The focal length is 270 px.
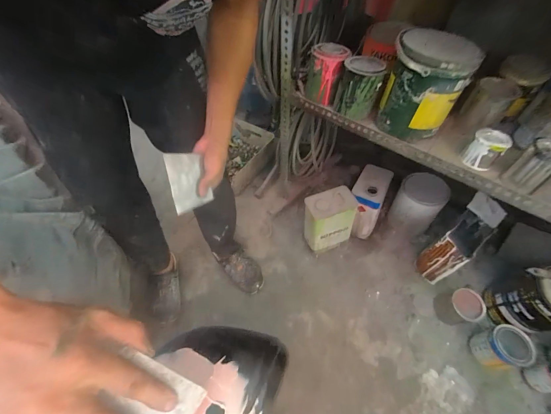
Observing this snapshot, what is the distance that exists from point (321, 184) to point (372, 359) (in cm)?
70.8

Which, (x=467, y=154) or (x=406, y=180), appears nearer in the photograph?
(x=467, y=154)

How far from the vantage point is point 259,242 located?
1093mm

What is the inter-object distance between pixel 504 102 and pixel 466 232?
442 millimetres

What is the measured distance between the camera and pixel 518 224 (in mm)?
974

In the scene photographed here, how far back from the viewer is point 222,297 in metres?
0.962

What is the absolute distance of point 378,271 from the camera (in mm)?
1015

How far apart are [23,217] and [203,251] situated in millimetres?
618

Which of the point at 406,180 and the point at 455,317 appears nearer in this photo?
the point at 455,317

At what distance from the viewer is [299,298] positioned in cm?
95.9

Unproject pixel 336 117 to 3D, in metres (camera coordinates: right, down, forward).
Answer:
(0.171, -0.248, 0.739)

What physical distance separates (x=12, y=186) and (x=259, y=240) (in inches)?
29.66

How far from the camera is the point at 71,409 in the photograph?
0.187 metres

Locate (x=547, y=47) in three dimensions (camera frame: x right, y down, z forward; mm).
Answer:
(666, -390, 652)

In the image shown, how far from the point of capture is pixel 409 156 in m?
0.659

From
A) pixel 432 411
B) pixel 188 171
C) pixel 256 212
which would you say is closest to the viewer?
pixel 188 171

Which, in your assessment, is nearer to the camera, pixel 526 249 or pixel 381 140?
pixel 381 140

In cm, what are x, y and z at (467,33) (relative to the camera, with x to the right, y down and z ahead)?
(55.3, -49.8, 76.5)

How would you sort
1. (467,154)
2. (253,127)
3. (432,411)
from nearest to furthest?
(467,154), (432,411), (253,127)

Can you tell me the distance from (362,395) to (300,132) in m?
0.872

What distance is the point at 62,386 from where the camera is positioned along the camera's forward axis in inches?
7.43

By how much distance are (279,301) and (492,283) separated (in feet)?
2.420

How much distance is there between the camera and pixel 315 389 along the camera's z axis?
31.88 inches
